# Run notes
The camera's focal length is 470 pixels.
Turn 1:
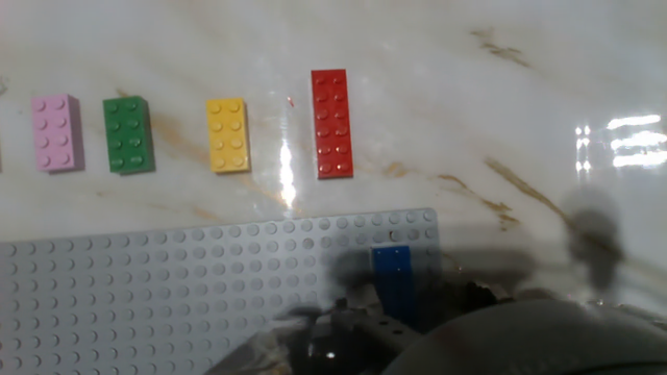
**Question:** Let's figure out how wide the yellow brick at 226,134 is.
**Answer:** About 1.7 cm, judging by the image.

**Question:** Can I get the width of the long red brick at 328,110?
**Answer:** It measures about 1.6 cm.

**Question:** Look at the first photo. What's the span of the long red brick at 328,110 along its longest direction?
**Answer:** Around 4.9 cm, longest side.

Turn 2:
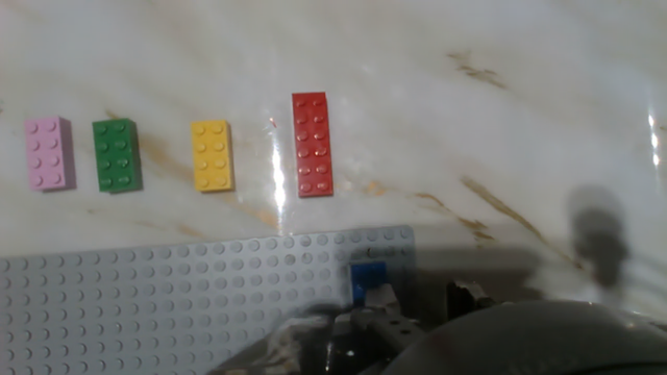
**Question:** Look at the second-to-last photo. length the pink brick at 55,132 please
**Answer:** 3.3 cm, roughly.

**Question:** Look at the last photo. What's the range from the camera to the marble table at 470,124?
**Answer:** It's about 23.2 cm away.

